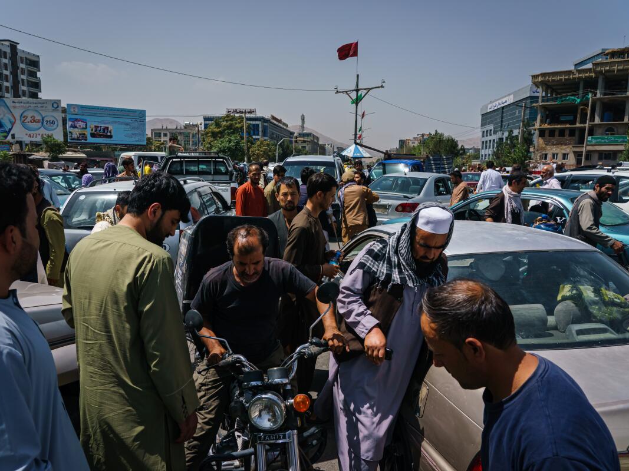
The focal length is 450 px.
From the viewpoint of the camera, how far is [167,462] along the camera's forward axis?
2.08 m

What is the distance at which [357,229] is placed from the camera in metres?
7.39

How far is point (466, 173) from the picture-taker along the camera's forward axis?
2346 cm

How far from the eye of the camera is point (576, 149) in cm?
6983

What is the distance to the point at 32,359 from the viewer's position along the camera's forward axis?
1.19m

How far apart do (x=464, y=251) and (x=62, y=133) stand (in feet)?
176

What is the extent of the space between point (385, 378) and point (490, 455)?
1182mm

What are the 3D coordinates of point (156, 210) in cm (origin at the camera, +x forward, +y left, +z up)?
(217, 76, 12)

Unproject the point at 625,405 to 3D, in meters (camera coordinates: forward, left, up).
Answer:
(1.90, -1.27, -0.70)

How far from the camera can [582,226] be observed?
235 inches

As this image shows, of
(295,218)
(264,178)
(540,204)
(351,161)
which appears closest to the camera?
(295,218)

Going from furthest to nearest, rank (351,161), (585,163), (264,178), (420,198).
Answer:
(585,163), (351,161), (264,178), (420,198)

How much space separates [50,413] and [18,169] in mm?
728

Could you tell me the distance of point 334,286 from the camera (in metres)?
2.63

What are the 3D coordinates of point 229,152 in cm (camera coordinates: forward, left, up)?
(6605, 1251, 1210)

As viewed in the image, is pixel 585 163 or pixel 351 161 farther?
pixel 585 163

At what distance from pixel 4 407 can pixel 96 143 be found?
57.0 meters

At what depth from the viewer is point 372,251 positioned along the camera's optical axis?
8.59 ft

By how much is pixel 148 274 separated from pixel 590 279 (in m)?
2.66

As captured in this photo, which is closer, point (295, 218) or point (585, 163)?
point (295, 218)

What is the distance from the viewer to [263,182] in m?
14.8

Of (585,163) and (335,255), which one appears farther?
(585,163)

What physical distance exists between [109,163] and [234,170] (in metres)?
3.55
